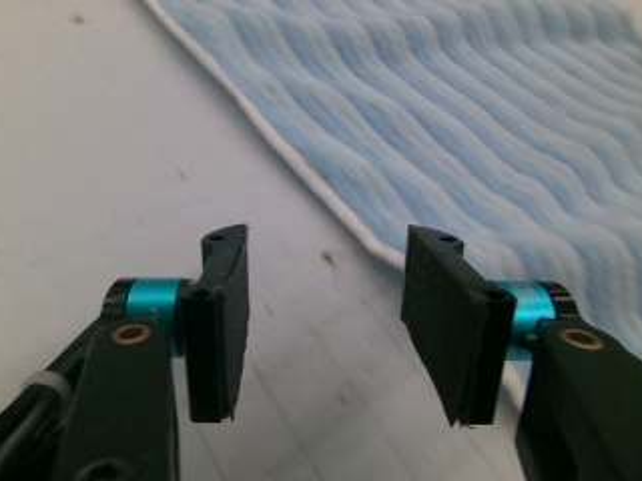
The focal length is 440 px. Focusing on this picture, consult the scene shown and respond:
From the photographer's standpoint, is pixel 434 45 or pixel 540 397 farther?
pixel 434 45

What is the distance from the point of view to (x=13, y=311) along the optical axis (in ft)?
0.345

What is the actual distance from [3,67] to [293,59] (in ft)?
0.388

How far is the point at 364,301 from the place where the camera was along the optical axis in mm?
133

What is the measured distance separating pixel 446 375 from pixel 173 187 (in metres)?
0.101

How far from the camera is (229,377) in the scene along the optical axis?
0.245 ft

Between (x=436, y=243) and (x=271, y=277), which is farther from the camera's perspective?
(x=271, y=277)

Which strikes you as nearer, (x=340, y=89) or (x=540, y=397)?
(x=540, y=397)

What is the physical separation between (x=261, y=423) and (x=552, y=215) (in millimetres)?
134

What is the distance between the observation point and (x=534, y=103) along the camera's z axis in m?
0.221

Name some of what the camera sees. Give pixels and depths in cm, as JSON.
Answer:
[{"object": "towel", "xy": [510, 121], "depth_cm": 20.7}]

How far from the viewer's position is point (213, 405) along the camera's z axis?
2.84 inches

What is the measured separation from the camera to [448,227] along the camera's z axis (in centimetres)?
15.5

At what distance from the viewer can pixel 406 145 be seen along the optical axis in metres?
0.181

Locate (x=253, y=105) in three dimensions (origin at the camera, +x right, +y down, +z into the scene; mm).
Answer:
(-27, -55, 174)

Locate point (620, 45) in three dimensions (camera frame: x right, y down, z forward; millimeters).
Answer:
(180, -118, 277)

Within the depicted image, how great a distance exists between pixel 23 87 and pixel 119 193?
0.064 m

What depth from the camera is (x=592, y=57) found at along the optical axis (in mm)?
261
